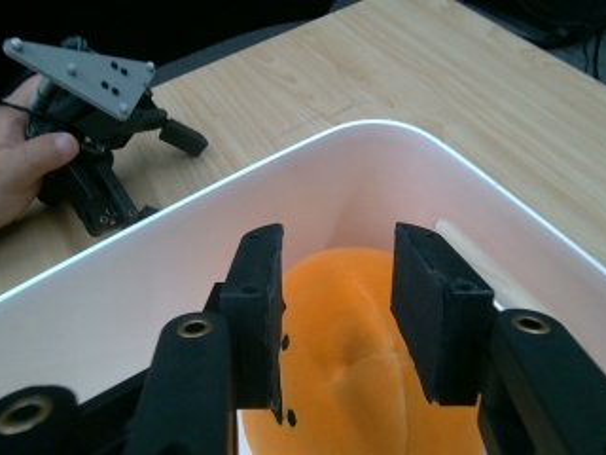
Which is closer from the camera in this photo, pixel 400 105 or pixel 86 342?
pixel 86 342

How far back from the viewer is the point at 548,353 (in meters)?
0.063

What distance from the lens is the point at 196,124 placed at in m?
0.421

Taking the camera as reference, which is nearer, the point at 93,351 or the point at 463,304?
the point at 463,304

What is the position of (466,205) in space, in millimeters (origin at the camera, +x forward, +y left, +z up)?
(177, -71, 9)

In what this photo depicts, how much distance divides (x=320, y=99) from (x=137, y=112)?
0.180m

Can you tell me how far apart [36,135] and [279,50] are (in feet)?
0.938

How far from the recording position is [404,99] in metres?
0.411

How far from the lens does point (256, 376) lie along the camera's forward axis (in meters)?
0.076

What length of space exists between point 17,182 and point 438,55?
1.357ft

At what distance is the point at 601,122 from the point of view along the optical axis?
1.235 feet

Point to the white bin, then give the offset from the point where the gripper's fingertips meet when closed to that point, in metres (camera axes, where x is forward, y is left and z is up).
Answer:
(131, 275), offset (0.062, 0.082, -0.014)

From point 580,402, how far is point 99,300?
0.172 meters

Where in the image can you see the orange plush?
(358, 378)

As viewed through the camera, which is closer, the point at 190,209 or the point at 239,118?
the point at 190,209

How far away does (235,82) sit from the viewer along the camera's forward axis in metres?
0.451

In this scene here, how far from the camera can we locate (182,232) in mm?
174

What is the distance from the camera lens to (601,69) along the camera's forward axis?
1.381 meters

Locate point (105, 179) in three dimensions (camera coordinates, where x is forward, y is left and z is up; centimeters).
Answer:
(30.5, 14.7, 3.6)
